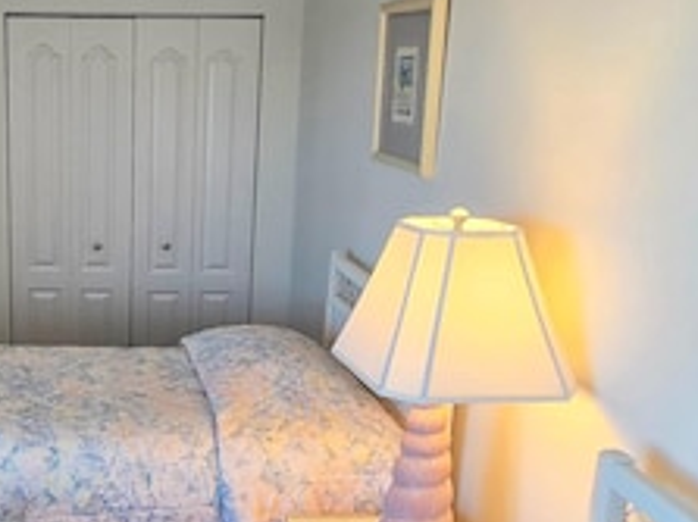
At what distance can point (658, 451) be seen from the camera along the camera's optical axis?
1.51 meters

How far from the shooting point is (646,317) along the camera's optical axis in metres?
1.54

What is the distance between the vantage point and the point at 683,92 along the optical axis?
4.78 ft

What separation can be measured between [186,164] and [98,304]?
76cm

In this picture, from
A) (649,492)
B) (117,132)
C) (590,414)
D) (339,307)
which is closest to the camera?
(649,492)

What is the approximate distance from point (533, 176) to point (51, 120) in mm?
2400

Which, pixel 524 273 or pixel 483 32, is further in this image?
pixel 483 32

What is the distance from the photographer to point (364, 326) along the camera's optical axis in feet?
5.63

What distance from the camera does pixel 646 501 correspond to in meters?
1.41

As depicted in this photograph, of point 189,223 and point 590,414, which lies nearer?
point 590,414

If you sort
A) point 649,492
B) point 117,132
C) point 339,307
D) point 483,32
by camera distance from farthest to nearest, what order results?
point 117,132 → point 339,307 → point 483,32 → point 649,492

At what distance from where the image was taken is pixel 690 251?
1439mm

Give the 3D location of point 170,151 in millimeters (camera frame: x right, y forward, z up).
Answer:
(-794, 3764, 488)

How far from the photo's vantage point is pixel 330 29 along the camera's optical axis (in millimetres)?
3344

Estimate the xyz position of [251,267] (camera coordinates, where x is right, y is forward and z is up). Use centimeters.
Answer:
(-45, 395, -3)

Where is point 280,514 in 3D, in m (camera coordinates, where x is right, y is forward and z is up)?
(-0.18, 2.13, -0.62)

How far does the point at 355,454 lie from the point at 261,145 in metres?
1.95

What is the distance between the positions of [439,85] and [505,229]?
72 cm

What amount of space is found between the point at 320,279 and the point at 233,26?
1.19 metres

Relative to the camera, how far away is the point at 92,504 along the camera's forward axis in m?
2.09

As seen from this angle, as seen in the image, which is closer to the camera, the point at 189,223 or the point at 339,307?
the point at 339,307

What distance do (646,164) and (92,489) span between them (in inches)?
56.0

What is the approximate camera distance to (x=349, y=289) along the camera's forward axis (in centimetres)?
289
